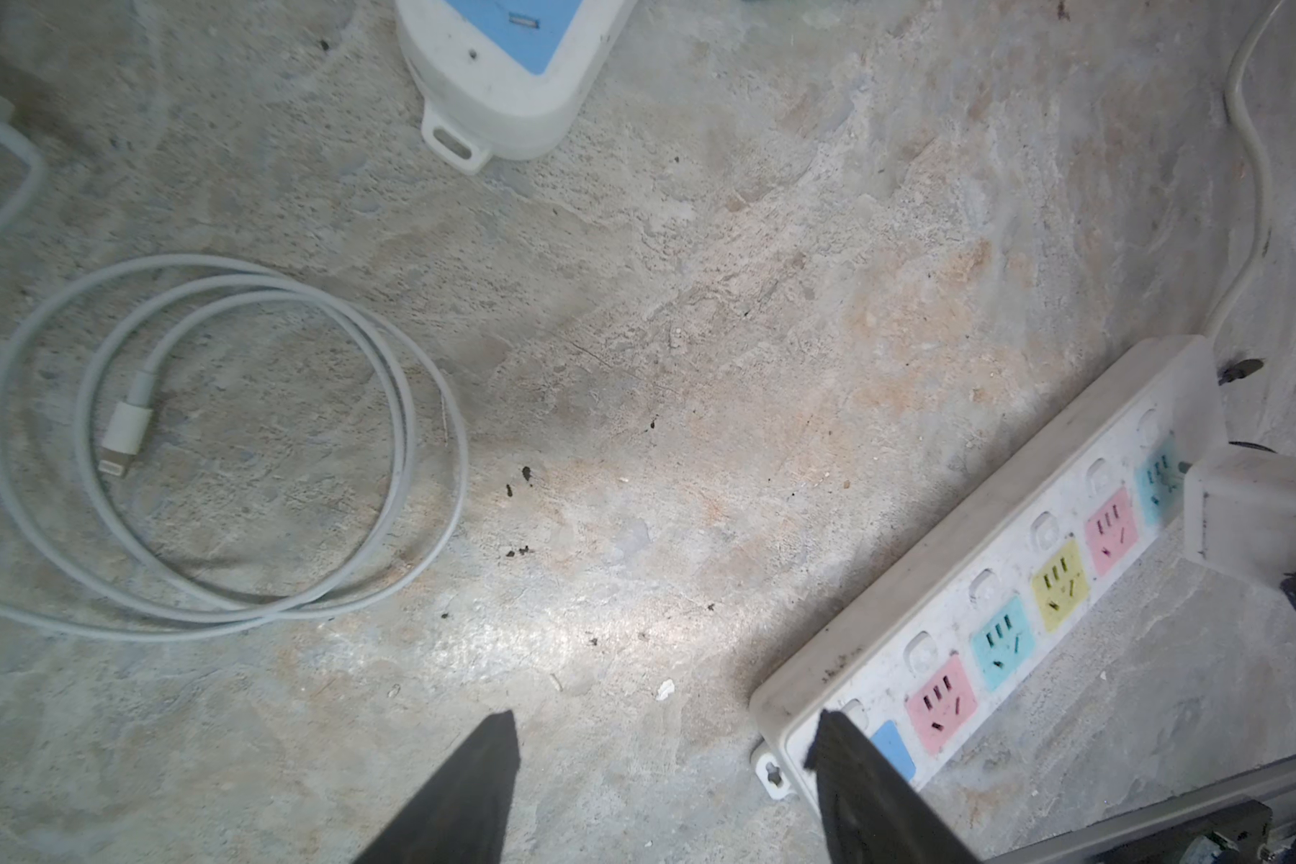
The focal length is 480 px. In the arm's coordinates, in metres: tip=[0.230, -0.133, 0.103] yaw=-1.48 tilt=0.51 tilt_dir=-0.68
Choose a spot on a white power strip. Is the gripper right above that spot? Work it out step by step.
White power strip: pixel (918, 661)
Going straight down, the gripper lands at: (580, 569)
Error right in the image ≈ 0.140 m
Error up in the image ≈ -0.047 m
Image right, in the arm's axes = (cos(yaw), sin(yaw)) = (cos(-1.48), sin(-1.48)) = (0.091, -0.996)
Image up, in the arm's axes = (-sin(yaw), cos(yaw)) = (0.996, 0.091)
Move = error right × image right + error up × image up = 0.140 × (0.091, -0.996) + (-0.047) × (0.996, 0.091) = (-0.034, -0.144) m
New position = tip + move = (0.230, -0.133) + (-0.034, -0.144) = (0.196, -0.277) m
Length of the move = √((-0.034)² + (-0.144)²) = 0.148 m
Lined up (within 0.02 m)? 0.148 ≥ 0.02, so no
